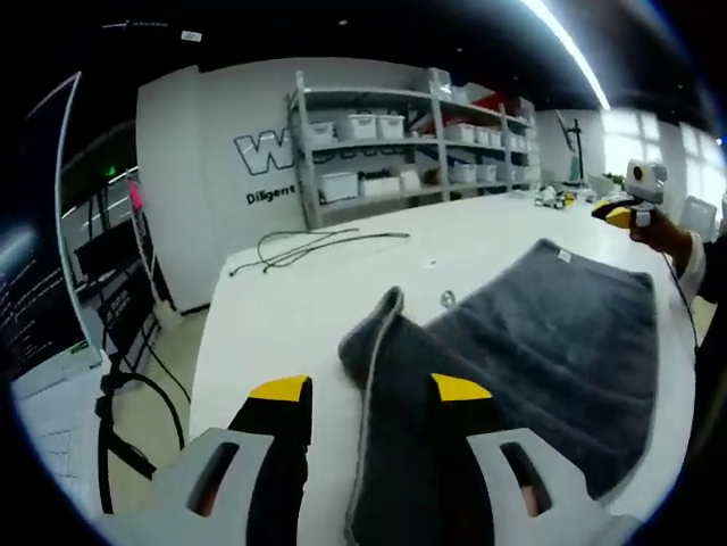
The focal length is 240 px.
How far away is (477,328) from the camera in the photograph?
0.915 feet

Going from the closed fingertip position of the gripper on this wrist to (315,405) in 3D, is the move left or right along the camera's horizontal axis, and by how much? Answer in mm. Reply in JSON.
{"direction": "left", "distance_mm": 50}

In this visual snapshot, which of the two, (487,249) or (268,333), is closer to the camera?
(268,333)

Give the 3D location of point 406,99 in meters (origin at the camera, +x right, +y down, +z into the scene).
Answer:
(0.448, -1.932, 2.201)

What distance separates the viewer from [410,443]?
153 millimetres

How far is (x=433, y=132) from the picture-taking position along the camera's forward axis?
2.899 meters

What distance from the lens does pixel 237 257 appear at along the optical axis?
785 mm

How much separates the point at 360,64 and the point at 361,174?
1584 millimetres

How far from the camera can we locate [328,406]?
21.2cm

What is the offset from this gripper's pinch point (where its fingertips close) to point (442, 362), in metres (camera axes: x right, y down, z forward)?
(0.079, 0.043, 0.096)

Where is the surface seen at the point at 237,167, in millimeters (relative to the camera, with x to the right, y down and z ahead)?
(-1358, -1072, 2098)

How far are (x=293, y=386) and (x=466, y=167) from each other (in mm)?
3287

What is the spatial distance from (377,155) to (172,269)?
2730 mm

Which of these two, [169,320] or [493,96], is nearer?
[169,320]

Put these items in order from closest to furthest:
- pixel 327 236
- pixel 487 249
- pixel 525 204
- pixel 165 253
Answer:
pixel 487 249
pixel 327 236
pixel 525 204
pixel 165 253

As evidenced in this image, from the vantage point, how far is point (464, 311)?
321mm

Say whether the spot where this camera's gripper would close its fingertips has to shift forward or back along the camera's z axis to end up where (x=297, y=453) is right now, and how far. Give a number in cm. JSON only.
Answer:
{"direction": "back", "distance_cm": 6.8}

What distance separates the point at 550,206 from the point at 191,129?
9.789 feet

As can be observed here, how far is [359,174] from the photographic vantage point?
8.942ft

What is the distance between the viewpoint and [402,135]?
212.4cm

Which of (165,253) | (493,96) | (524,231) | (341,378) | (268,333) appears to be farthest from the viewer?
(493,96)

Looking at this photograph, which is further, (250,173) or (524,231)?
(250,173)

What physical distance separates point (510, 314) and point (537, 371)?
112 millimetres

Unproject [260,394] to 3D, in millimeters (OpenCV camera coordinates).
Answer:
(-45, 53, 85)

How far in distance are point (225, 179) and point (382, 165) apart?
6.138 ft

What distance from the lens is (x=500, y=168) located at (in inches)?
123.45

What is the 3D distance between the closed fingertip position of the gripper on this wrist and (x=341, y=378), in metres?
0.144
